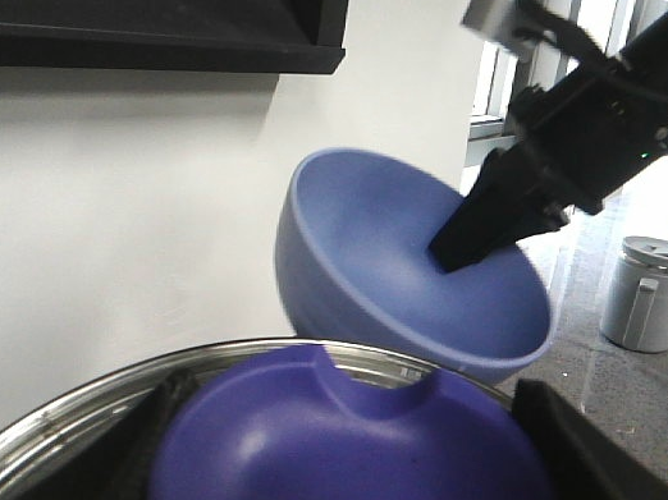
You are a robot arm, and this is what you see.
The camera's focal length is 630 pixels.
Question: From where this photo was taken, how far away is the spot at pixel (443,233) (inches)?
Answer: Depth: 14.2 inches.

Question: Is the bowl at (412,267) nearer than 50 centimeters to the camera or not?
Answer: yes

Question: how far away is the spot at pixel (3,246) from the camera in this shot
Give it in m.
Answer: I'd say 0.430 meters.

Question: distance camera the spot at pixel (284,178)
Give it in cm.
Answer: I'd estimate 61.0 centimeters.

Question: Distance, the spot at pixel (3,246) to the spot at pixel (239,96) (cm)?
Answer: The distance is about 21.6 centimeters.

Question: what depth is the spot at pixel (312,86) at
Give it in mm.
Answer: Estimated at 598 millimeters.

